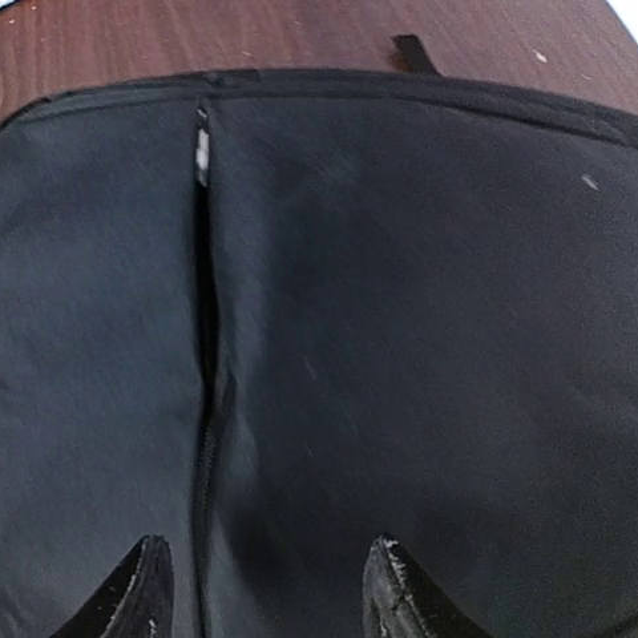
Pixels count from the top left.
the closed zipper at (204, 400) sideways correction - 2.0 cm left
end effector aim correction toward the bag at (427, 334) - 5.3 cm right / 2.5 cm up
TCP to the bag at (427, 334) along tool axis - 6.5 cm
